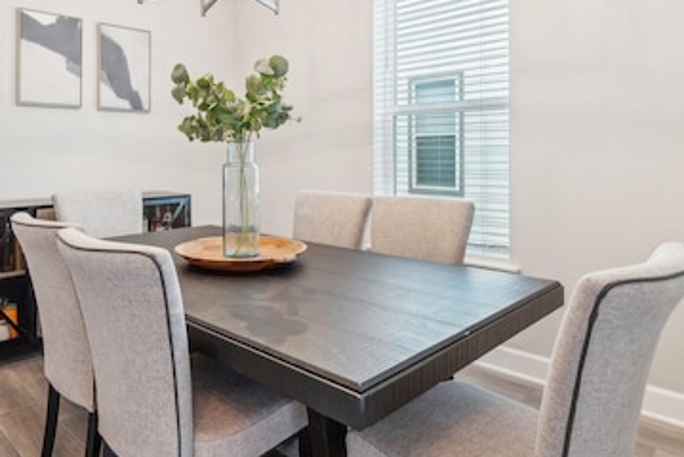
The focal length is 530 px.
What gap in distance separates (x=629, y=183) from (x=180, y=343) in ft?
7.08

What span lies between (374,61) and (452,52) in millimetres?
515

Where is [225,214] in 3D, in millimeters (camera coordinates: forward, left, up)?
(1862, 420, 55)

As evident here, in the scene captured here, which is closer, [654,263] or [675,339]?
[654,263]

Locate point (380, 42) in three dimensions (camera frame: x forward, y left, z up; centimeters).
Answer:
(328, -23, 118)

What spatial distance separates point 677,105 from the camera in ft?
7.76

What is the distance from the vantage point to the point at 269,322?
4.46 ft

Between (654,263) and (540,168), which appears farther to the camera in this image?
(540,168)

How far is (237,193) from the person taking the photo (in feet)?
6.05

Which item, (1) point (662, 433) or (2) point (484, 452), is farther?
(1) point (662, 433)

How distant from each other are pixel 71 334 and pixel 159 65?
102 inches

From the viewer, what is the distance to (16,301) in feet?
9.78

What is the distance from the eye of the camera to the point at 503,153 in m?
2.91

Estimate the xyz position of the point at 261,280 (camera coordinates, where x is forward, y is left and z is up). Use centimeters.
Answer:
(175, 27, -16)

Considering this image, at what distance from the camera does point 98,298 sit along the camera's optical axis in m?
1.24

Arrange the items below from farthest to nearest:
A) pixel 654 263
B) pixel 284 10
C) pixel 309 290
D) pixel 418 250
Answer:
1. pixel 284 10
2. pixel 418 250
3. pixel 309 290
4. pixel 654 263

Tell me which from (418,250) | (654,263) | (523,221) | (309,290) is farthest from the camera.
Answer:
(523,221)

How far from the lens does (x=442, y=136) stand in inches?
123

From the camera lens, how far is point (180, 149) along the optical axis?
3.85 m

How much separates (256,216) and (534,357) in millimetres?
1765

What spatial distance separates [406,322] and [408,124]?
2.09 meters

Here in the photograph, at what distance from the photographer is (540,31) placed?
2671mm

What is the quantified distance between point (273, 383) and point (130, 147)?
2.86 metres
